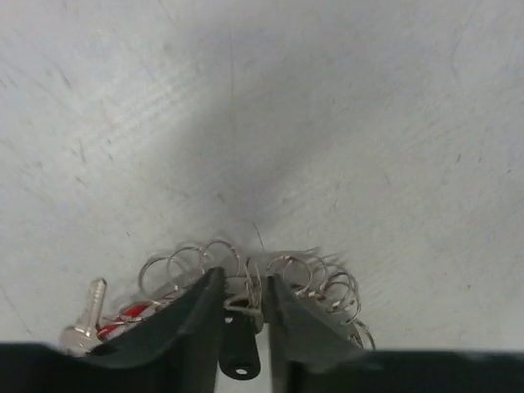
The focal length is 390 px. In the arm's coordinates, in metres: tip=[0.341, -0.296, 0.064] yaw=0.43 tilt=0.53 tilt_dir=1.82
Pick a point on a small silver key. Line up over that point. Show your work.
Small silver key: at (78, 338)
Going straight down, the gripper lands at: (239, 239)
Error right in the picture ≈ -0.088 m
Error up in the picture ≈ -0.055 m
Picture right, in the arm's axes = (cos(yaw), sin(yaw)) = (cos(0.43), sin(0.43)) = (0.909, 0.417)
Picture up, in the arm's axes = (-sin(yaw), cos(yaw)) = (-0.417, 0.909)
Move = error right × picture right + error up × picture up = -0.088 × (0.909, 0.417) + (-0.055) × (-0.417, 0.909) = (-0.057, -0.087) m
Goal = tip + move = (0.341, -0.296) + (-0.057, -0.087) = (0.284, -0.383) m
Length of the move = √((-0.057)² + (-0.087)²) = 0.104 m
Lined up before the move (within 0.02 m)? 0.104 ≥ 0.02, so no
